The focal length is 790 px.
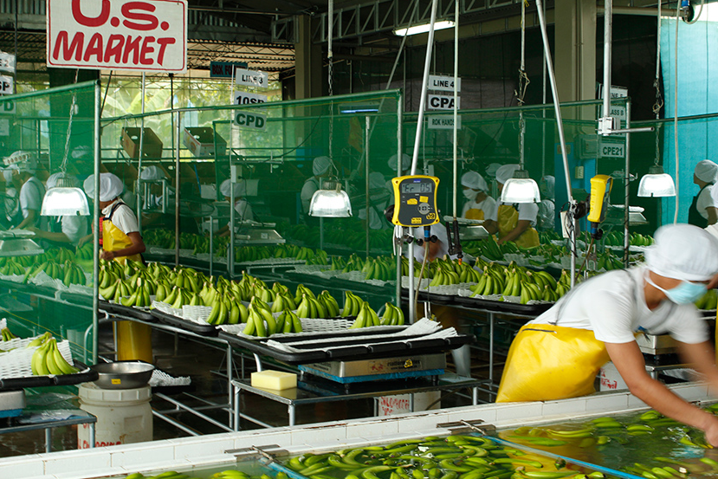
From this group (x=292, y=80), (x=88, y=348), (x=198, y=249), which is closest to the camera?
(x=88, y=348)

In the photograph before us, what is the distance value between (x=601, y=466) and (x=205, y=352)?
667 centimetres

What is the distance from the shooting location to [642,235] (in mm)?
8806

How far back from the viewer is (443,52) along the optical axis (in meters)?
15.8

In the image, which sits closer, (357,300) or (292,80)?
(357,300)

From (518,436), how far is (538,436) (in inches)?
2.5

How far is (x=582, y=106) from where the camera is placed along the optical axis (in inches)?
414

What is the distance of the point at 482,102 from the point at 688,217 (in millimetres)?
6041

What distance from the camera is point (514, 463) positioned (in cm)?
221

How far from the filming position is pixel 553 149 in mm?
7594

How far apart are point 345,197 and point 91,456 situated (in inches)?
147

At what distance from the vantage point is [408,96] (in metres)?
16.4

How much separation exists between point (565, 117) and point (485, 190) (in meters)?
3.26

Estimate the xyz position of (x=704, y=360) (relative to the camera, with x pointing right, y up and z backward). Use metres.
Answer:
(1.27, -0.44, -2.89)

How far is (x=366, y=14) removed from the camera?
1585cm

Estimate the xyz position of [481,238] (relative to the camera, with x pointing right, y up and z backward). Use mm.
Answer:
(1220, 9, -7839)

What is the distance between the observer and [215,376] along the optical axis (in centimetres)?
732

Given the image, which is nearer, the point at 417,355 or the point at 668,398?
the point at 668,398

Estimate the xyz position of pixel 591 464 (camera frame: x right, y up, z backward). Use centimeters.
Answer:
(65, -63, -220)

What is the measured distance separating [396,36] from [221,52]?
4761 mm

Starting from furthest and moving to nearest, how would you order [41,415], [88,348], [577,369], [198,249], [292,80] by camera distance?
[292,80] > [198,249] > [88,348] > [41,415] > [577,369]

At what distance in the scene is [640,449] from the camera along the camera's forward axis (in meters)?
2.39

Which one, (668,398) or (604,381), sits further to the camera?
(604,381)
